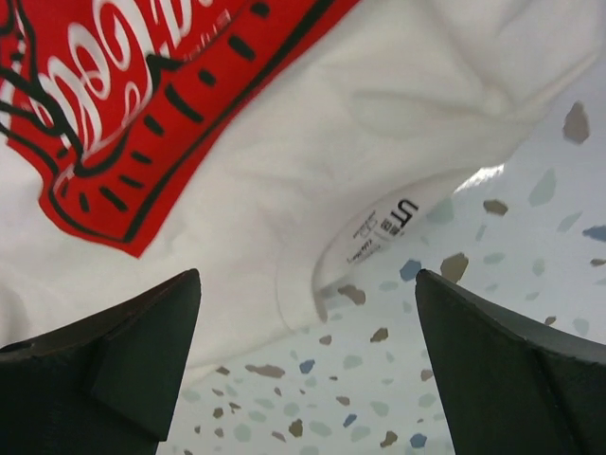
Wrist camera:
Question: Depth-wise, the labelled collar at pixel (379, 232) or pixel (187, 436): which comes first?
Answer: labelled collar at pixel (379, 232)

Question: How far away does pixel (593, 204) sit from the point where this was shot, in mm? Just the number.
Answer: 200

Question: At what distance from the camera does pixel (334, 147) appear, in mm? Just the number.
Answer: 215

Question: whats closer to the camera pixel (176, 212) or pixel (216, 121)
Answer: pixel (216, 121)

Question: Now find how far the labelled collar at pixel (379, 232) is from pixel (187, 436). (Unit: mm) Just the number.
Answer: 264

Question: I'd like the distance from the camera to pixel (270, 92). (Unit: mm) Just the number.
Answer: 211

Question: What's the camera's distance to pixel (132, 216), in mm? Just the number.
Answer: 243

